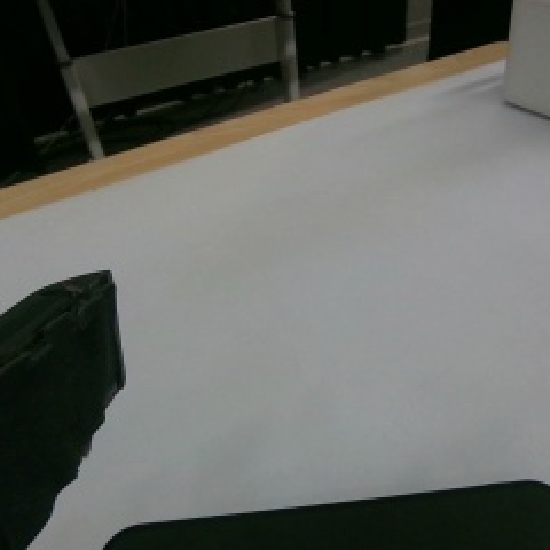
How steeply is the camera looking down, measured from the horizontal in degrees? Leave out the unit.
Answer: 40
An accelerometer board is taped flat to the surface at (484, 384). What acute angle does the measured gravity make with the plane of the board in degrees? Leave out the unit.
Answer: 90
